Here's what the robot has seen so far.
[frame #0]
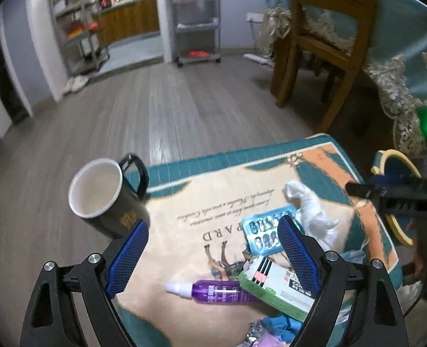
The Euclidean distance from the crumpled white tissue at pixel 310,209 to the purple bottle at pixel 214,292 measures 18.2 cm.
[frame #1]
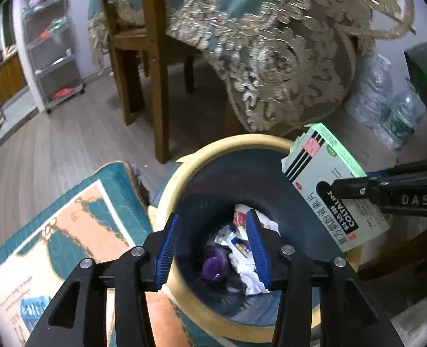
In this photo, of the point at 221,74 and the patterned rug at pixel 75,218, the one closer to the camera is the patterned rug at pixel 75,218.
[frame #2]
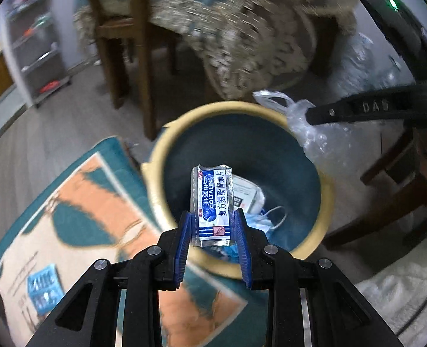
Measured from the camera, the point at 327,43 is 80.5 cm away.
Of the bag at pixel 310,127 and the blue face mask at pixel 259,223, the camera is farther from the blue face mask.
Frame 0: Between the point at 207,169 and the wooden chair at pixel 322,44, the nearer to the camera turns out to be the point at 207,169.
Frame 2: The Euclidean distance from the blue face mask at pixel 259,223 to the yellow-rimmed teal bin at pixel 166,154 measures 21.4 cm.
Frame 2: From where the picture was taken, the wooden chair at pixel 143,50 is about 34.7 cm away.
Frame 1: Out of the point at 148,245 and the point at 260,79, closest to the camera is the point at 148,245.
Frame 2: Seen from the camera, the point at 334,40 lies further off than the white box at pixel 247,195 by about 36.4 cm.
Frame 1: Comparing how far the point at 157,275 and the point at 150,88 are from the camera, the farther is the point at 150,88.
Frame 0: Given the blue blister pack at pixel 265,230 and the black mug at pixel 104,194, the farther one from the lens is the blue blister pack.
